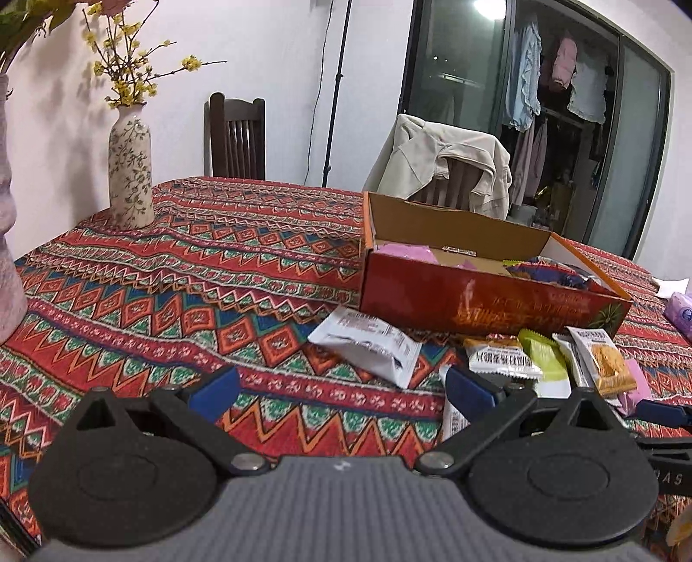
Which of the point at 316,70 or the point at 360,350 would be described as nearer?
the point at 360,350

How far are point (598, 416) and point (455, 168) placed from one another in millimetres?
1304

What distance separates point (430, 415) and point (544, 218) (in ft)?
13.606

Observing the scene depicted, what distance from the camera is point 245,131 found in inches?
39.51

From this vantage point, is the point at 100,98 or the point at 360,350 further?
the point at 100,98

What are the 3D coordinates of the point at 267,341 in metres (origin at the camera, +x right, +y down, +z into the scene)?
(-0.062, 0.043, 0.254)

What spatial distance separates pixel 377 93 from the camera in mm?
1678

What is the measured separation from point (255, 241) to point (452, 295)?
27.4cm

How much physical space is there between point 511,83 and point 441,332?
278.3 cm

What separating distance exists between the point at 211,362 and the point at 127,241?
279mm

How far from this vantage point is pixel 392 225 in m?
0.478

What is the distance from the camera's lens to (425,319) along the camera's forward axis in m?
0.289

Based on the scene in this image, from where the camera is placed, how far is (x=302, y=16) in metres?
1.189

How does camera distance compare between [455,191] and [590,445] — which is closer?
[590,445]

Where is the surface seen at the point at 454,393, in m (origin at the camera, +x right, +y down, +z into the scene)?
(0.046, 0.043, 0.122)

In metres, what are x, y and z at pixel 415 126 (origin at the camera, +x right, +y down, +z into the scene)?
(0.283, -0.629, 1.132)

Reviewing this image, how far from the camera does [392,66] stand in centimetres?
160.6

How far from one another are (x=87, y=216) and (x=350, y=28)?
69.89 inches

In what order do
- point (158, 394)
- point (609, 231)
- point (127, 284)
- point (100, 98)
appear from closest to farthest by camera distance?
1. point (158, 394)
2. point (127, 284)
3. point (100, 98)
4. point (609, 231)

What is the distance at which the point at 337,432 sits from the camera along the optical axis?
189 millimetres

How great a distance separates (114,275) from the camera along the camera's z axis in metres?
0.299

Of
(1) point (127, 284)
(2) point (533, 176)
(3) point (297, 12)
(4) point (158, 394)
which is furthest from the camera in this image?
(2) point (533, 176)

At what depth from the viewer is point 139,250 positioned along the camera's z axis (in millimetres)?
361
